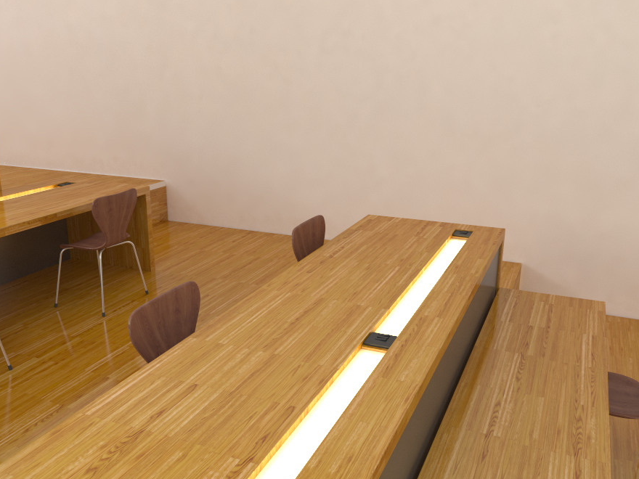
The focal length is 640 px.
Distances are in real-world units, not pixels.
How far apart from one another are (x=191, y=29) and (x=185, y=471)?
15.3ft

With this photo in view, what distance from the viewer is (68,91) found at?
604 cm

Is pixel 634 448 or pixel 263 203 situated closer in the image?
pixel 634 448

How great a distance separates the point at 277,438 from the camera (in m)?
1.50

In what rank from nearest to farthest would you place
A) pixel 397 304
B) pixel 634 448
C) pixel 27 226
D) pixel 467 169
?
pixel 397 304, pixel 634 448, pixel 27 226, pixel 467 169

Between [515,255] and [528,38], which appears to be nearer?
[528,38]

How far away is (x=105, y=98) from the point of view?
5.89 metres

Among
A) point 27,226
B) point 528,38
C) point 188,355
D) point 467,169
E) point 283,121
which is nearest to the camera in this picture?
point 188,355

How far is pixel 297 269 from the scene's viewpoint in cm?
270

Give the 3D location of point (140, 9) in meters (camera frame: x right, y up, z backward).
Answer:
(-1.52, 1.96, -5.53)

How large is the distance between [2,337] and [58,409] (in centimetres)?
93

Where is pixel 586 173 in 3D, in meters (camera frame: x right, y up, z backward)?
(1.86, 0.46, -4.50)

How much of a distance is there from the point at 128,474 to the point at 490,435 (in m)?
1.20

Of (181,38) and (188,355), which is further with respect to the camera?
(181,38)

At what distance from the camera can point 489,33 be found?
178 inches

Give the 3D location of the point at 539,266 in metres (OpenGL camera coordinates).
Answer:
(1.63, -0.20, -4.78)

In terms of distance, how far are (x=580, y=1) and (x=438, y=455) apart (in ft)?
11.3

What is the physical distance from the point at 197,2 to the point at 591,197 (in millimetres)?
3423

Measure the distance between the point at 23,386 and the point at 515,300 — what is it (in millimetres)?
2394

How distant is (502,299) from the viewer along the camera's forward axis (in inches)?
128

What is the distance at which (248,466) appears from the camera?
4.57ft

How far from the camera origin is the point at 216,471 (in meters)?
1.38

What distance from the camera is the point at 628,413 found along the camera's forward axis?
8.71 feet
